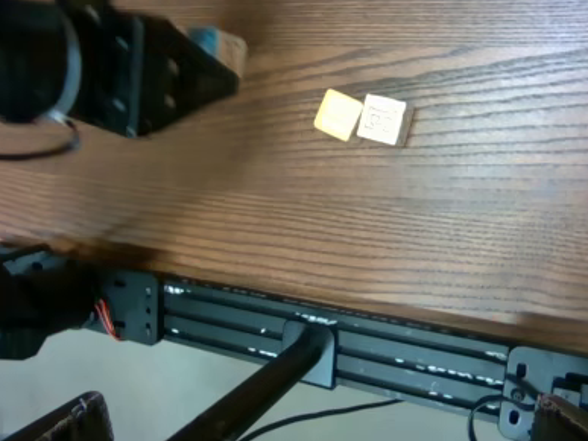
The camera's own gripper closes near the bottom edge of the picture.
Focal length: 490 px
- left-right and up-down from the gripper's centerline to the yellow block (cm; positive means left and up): (-1.5, 0.8)
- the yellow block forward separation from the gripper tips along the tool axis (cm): 29.3
